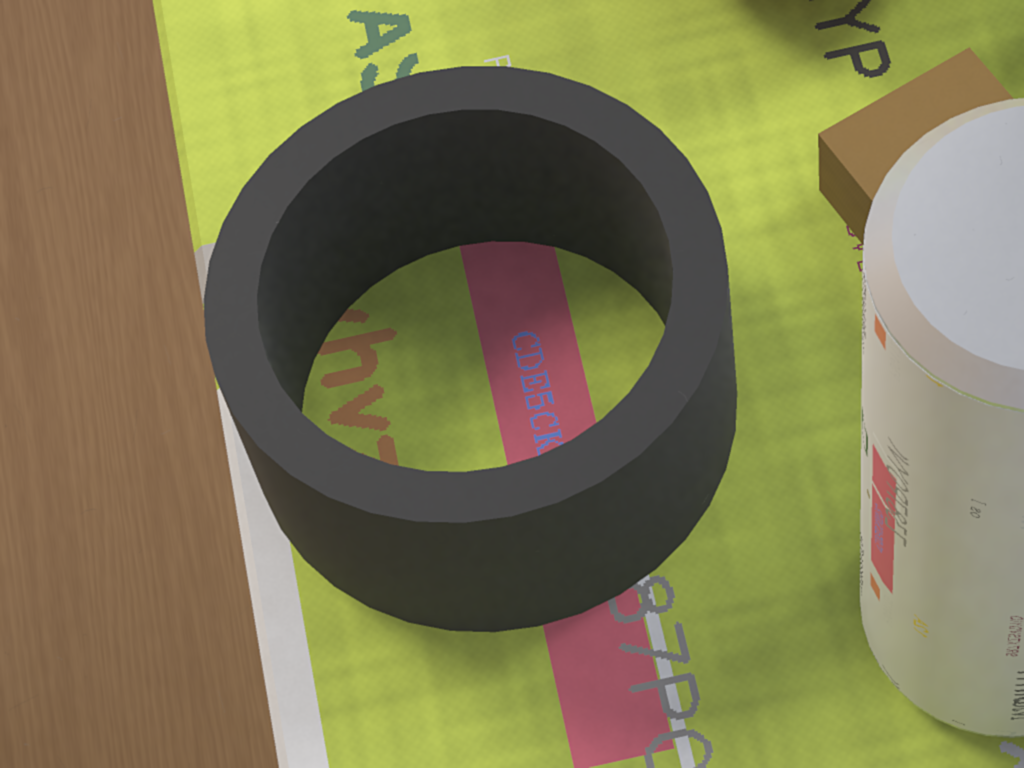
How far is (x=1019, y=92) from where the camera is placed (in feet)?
1.889

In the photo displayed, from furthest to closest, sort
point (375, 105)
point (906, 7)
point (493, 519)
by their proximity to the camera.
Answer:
1. point (906, 7)
2. point (375, 105)
3. point (493, 519)

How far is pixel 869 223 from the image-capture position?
0.413 m

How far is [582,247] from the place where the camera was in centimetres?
56.5

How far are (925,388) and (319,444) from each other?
0.132 meters

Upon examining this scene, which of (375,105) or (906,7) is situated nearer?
(375,105)

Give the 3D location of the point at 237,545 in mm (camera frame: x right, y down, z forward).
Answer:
(-140, 83, 1443)

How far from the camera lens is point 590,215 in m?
0.551

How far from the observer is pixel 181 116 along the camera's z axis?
0.595m

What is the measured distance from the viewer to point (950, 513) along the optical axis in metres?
0.435

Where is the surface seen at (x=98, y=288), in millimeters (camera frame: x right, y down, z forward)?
(-223, -52, 1526)

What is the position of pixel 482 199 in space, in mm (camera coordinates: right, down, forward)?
(-6, -36, 558)

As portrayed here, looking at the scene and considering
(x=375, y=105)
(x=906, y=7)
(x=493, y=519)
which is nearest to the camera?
(x=493, y=519)

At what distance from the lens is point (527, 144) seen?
538mm

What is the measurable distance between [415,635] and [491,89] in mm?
104

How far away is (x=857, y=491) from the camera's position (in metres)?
0.537

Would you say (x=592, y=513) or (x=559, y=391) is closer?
(x=592, y=513)

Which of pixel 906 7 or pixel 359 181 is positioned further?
pixel 906 7

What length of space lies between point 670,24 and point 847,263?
69 millimetres

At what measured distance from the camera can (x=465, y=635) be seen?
53.2 cm

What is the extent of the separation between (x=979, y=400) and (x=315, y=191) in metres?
0.171

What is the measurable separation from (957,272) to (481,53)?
0.210 meters

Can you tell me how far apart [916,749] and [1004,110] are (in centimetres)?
14.3
